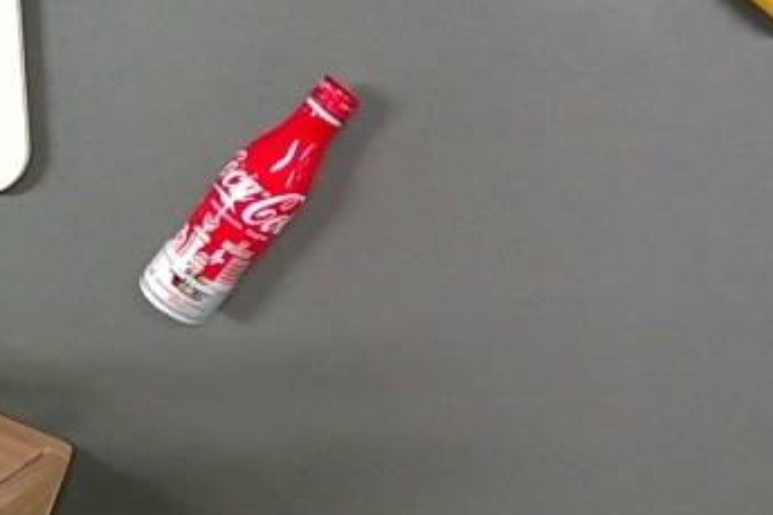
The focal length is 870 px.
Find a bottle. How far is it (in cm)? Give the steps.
Location: (259, 192)
Endpoints: (162, 312), (343, 85)
Span in the image = √((343 − 162)² + (312 − 85)²) = 290 px
Physical span ≈ 19.9 cm
Depth = focal length × physical span ÷ span in the image = 870 × 19.9 ÷ 290 = 59.7 cm
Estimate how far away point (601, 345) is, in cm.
62.5
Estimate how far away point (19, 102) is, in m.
0.586
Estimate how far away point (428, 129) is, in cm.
59.5
